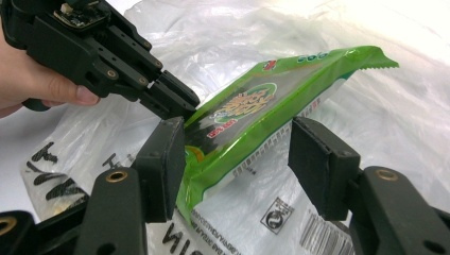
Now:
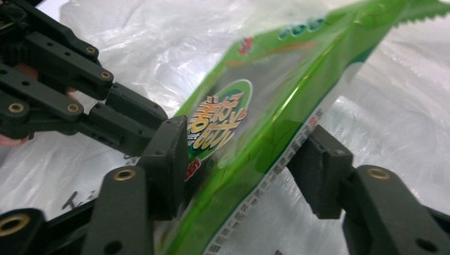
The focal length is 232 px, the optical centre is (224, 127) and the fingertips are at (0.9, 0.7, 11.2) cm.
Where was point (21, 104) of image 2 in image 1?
[114, 72]
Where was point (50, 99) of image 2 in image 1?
[129, 72]
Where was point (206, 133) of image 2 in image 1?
[238, 109]
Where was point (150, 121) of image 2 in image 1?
[188, 100]
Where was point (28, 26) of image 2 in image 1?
[110, 19]
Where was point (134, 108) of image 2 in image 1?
[178, 90]
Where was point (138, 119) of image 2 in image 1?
[182, 97]
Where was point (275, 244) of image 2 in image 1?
[276, 193]
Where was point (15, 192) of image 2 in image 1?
[71, 145]
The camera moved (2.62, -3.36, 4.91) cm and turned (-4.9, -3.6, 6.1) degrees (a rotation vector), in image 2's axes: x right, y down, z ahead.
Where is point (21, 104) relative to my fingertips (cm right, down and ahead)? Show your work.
Match in image 1: (114, 72)
Lens distortion: small
With the camera's turn undone = (114, 72) rotated by (4.9, 3.6, -6.1) degrees = (123, 64)
Parallax in x = 123 - 21 = 102 px
Pixels from centre = 123 - 224 = -101 px
Depth = (focal length * move right - pixels from centre * move ahead) / parallax = (232 * 2.62 - (-101) * 4.91) / 102 = (607.84 - (-495.91)) / 102 = 1103.75 / 102 = 10.8 cm
Right of the camera: about -9.6 cm
Down from the camera: about -1.1 cm
From the fingertips = (right, down, depth) - fingertips = (-9.6, -1.1, 10.8) - (0.9, 0.7, 11.2) = (-10.5, -1.8, -0.4) cm
Would the fingertips close on that exact spot? no
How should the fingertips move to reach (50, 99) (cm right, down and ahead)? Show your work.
Match in image 1: (129, 72)
Lens distortion: small
With the camera's turn undone = (129, 72) rotated by (4.9, 3.6, -6.1) degrees = (137, 62)
Parallax in x = 137 - 50 = 87 px
Pixels from centre = 137 - 224 = -87 px
Depth = (focal length * move right - pixels from centre * move ahead) / parallax = (232 * 2.62 - (-87) * 4.91) / 87 = (607.84 - (-427.17)) / 87 = 1035.01 / 87 = 11.9 cm
Right of the camera = (x - centre x) * depth / focal length = (50 - 224) * 11.9 / 232 = -8.9 cm
Down from the camera = (y - centre y) * depth / focal length = (99 - 127) * 11.9 / 232 = -1.4 cm
From the fingertips = (right, down, depth) - fingertips = (-8.9, -1.4, 11.9) - (0.9, 0.7, 11.2) = (-9.8, -2.1, 0.7) cm
Would the fingertips close on that exact spot? no
